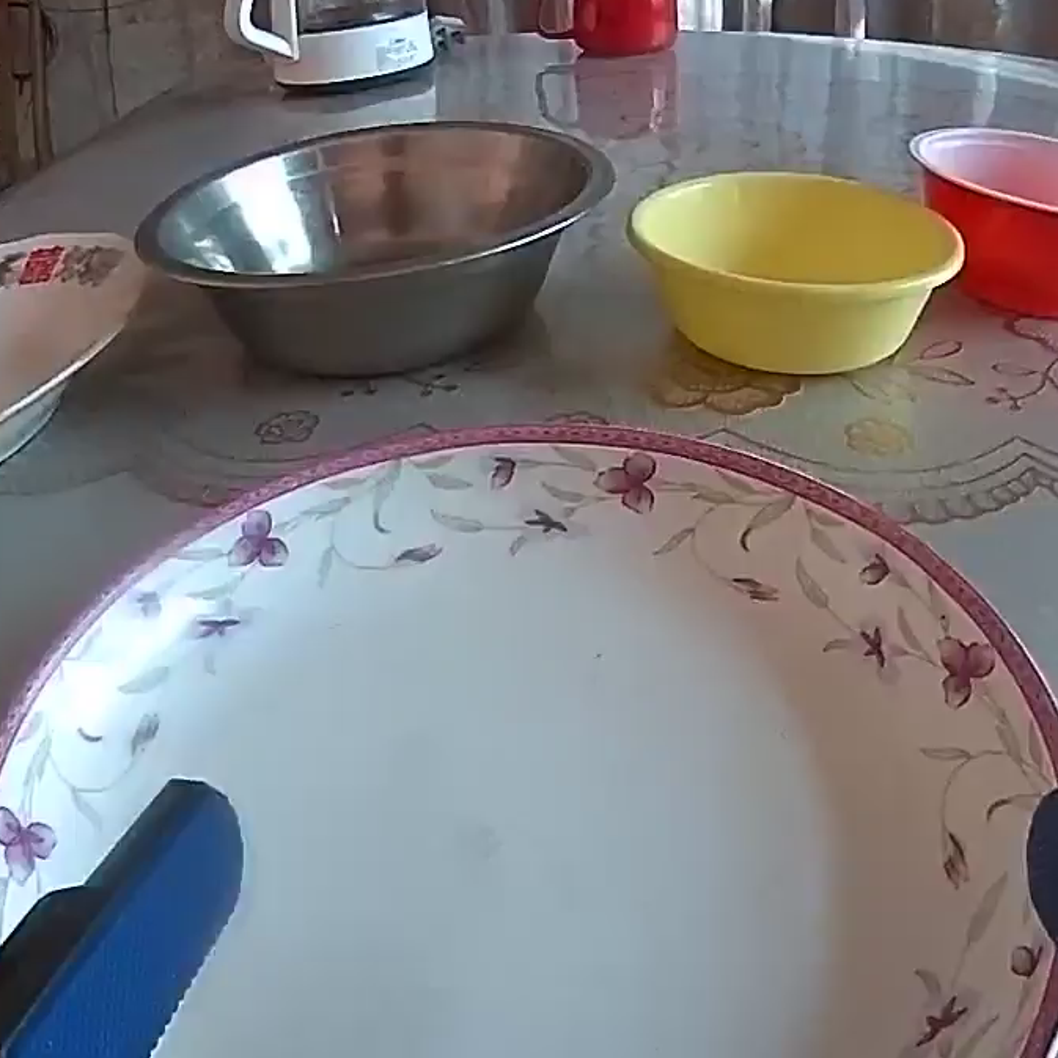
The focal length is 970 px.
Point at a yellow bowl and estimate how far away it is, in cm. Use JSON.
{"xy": [833, 307], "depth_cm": 28.5}
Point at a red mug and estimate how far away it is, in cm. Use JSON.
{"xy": [624, 8], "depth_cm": 72.3}
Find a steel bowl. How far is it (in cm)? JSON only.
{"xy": [415, 222], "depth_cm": 37.3}
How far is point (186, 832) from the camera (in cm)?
9.3
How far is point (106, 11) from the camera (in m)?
1.793
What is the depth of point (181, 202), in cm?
33.1
